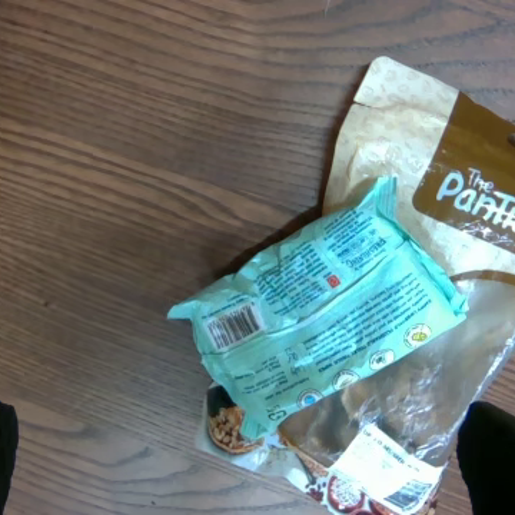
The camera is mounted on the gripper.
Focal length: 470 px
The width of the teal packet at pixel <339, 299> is 2.8 inches.
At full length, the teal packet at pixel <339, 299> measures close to 4.5 inches.
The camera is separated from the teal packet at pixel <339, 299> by 8.4 inches.
